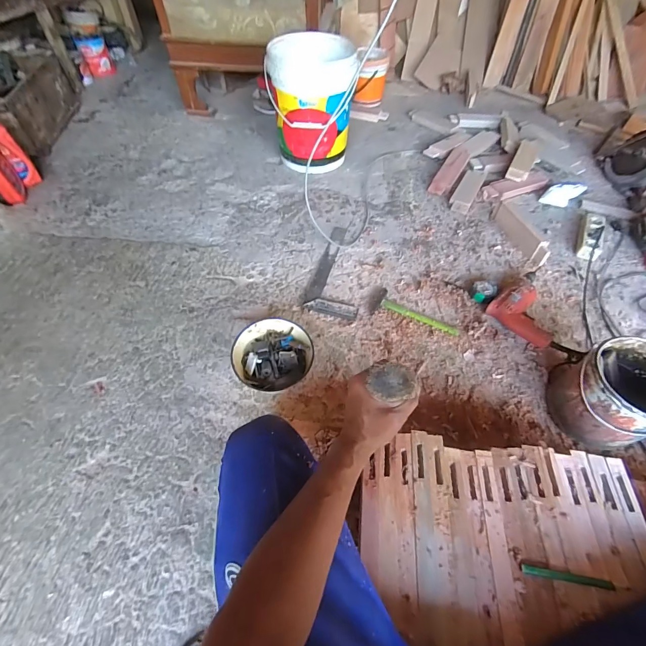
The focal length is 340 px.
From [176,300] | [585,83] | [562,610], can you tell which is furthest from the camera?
[585,83]

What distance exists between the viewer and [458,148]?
1359mm

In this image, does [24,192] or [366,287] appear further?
[24,192]

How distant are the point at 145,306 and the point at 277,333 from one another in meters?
0.401

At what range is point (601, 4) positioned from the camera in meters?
1.582

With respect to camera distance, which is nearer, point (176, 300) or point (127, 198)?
point (176, 300)

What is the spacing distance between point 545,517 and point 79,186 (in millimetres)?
1708

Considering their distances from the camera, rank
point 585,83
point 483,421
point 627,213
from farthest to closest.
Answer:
point 585,83
point 627,213
point 483,421

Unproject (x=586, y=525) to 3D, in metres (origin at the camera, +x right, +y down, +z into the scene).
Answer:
(0.417, 0.320, 0.535)

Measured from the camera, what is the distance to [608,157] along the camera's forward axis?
131.2 centimetres

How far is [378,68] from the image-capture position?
4.989 feet

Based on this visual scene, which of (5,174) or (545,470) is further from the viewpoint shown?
(5,174)

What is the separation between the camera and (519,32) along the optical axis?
164.8 centimetres

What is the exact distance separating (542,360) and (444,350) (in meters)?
0.240

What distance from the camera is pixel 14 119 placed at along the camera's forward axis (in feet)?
4.143

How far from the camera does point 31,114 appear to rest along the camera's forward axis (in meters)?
1.321

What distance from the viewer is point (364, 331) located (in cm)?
90.4

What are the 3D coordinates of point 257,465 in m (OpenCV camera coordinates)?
(-0.086, 0.186, 0.443)

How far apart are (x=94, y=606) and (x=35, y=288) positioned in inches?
32.64

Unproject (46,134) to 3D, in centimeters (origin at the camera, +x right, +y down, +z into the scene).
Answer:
(-112.8, -77.1, 138.1)

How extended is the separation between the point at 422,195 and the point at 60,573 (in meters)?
1.392

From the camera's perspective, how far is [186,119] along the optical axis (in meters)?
1.602

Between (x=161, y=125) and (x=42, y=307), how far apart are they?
1.082 m
